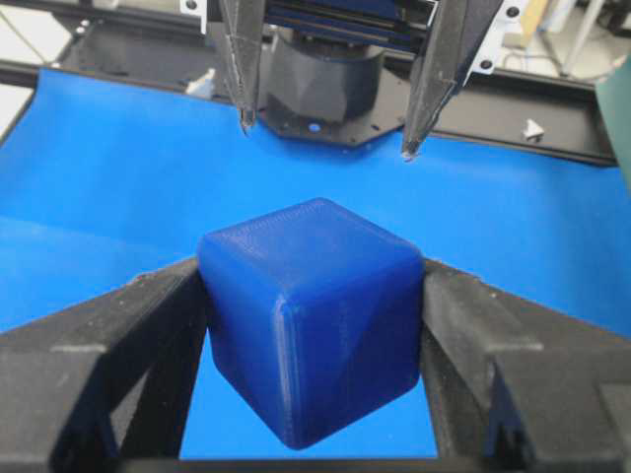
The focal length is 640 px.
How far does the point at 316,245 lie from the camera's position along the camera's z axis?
138mm

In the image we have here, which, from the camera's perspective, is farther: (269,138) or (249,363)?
(269,138)

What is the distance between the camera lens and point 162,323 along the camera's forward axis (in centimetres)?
11.3

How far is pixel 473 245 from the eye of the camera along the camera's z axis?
627mm

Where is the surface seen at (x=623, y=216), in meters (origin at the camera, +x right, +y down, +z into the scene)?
(0.339, -0.031, 0.694)

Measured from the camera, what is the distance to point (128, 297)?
11.6 centimetres

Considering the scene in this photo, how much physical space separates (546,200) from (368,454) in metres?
0.372

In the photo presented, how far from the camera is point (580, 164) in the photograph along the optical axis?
749 mm

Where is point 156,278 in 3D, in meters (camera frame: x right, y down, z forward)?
(-0.031, 0.007, 0.129)

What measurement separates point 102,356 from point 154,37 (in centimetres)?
79.6

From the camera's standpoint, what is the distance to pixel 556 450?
0.254 ft

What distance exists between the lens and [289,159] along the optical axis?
67.5cm

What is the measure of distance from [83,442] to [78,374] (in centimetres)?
1.0

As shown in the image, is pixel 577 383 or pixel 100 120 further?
pixel 100 120

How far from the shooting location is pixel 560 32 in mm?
2612

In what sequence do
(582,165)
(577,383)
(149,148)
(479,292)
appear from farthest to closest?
(582,165) > (149,148) > (479,292) > (577,383)

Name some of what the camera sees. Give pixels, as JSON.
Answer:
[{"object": "blue block", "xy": [312, 329]}]

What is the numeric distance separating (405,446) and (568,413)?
0.415m
